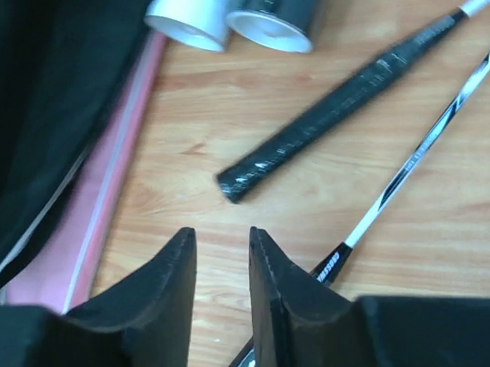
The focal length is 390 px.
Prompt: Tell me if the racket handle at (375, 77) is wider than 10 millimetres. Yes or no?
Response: Yes.

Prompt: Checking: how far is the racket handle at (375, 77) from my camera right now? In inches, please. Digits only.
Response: 10.7

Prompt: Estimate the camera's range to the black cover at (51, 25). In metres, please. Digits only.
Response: 0.355

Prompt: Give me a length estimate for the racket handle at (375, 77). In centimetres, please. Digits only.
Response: 20.6

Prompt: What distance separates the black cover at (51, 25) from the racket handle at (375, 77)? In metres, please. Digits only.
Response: 0.285

